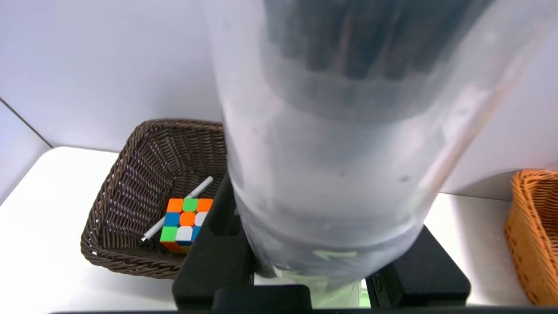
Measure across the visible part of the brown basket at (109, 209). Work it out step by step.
Physical span ≈ 20.1 cm
Edge pixels: (118, 272), (192, 119)
Span in pixels = √((192 − 118)² + (272 − 119)²) = 170 px
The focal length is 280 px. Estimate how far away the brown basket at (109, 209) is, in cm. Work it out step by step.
Distance from the camera = focal length × physical span / span in pixels = 280 × 20.1 / 170 = 33.1 cm
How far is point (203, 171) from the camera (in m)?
0.442
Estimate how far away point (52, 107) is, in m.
0.426
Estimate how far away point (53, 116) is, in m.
0.443
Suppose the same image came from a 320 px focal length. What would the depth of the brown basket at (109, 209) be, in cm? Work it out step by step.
Distance from the camera = focal length × physical span / span in pixels = 320 × 20.1 / 170 = 37.8 cm
